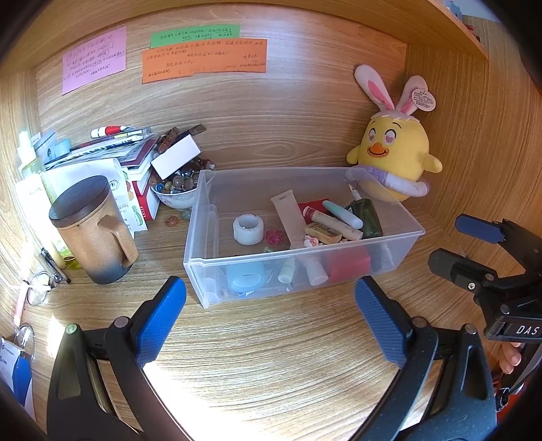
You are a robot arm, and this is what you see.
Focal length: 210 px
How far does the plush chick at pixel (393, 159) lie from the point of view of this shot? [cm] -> 30.1 centimetres
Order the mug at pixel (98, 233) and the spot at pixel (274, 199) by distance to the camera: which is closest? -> The mug at pixel (98, 233)
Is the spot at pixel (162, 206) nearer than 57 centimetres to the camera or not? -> Yes
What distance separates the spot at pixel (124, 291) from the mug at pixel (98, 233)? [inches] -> 3.2 inches
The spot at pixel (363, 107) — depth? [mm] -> 365 millimetres
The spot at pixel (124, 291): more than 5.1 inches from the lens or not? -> Yes
